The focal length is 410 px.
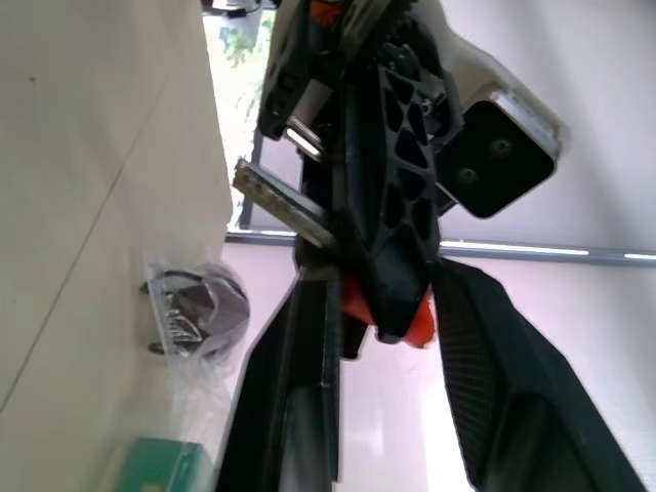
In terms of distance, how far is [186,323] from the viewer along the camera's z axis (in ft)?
1.32

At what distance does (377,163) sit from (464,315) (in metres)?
0.04

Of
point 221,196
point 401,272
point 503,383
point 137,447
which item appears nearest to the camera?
point 503,383

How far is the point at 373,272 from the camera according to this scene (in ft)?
0.29

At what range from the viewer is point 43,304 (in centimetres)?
29.0

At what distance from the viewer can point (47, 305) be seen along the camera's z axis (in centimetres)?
29.4

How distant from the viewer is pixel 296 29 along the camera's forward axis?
10.7 centimetres

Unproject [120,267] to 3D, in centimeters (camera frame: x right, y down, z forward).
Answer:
(-19.9, 2.0, 39.5)

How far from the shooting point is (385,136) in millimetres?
98

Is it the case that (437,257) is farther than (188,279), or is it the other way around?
(188,279)

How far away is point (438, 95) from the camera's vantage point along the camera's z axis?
12.0 centimetres

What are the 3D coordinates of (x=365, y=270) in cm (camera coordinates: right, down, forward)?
(0.9, 0.5, 9.0)

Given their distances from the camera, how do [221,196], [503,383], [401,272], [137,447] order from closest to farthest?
[503,383]
[401,272]
[137,447]
[221,196]

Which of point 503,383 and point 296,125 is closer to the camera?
point 503,383

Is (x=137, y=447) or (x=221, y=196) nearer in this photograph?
(x=137, y=447)

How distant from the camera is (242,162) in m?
0.09

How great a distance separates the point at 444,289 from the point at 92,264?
13.84 inches

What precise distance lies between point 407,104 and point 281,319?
0.07m

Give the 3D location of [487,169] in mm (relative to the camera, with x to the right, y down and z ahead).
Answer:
(61, -29, 150)

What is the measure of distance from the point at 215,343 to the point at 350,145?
1.251ft

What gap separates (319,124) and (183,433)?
18.31 inches

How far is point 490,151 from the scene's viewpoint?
14.6 centimetres

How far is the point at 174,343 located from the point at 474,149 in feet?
1.14
